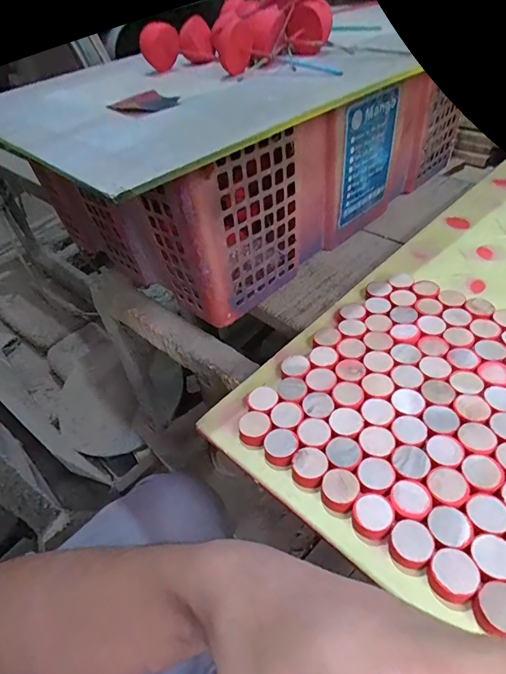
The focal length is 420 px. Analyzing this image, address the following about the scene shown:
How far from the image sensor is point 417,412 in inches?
10.87

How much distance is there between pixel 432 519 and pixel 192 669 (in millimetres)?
270

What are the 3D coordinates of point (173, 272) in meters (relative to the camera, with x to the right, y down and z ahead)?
(-0.073, -0.059, 0.381)

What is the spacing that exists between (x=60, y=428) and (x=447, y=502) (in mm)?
998

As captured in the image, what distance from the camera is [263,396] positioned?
30.2 cm

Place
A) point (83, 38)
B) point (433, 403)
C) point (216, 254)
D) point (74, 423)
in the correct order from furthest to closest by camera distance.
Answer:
1. point (74, 423)
2. point (83, 38)
3. point (216, 254)
4. point (433, 403)

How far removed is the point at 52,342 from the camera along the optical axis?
1.251 meters

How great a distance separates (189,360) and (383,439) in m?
0.207

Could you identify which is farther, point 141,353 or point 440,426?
point 141,353

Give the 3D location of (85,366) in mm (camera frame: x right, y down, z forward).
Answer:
(-439, 78, 1100)

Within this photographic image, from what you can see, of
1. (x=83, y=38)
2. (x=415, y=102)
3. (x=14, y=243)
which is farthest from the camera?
(x=14, y=243)

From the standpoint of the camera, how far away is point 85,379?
3.550 ft

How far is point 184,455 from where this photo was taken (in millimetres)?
651

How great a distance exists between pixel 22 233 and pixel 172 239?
1.354 m

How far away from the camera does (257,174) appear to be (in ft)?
1.054

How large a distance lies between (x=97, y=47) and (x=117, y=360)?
26.63 inches

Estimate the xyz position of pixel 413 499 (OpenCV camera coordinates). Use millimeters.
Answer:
(91, 91, 235)

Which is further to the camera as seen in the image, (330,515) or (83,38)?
(83,38)

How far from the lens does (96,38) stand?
1.901 feet

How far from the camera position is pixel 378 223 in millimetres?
495

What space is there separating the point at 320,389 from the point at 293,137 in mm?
197

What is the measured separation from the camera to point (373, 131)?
40.4 centimetres

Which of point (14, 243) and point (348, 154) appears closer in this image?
point (348, 154)
